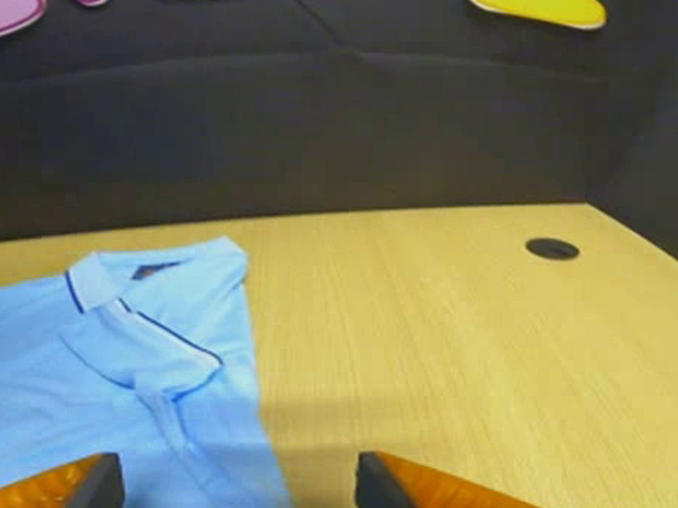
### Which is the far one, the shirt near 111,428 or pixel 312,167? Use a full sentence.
Between the shirt near 111,428 and pixel 312,167, the object deeper in the scene is pixel 312,167.

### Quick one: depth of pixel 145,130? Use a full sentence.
The photo places pixel 145,130 at a depth of 43.5 centimetres.

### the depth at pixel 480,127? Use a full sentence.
From the viewpoint of this photo, pixel 480,127 is 49.4 centimetres away.

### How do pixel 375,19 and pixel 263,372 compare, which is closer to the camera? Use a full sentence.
Of pixel 375,19 and pixel 263,372, the camera is closer to pixel 263,372.

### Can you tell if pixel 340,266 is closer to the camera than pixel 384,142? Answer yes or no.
yes

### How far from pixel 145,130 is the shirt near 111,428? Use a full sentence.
The estimated distance from pixel 145,130 to the shirt near 111,428 is 35.9 centimetres.

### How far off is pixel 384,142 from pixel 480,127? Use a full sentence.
Pixel 480,127 and pixel 384,142 sit about 12.4 centimetres from each other.

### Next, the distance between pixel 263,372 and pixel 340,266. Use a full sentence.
Pixel 263,372 and pixel 340,266 are 17.1 centimetres apart.

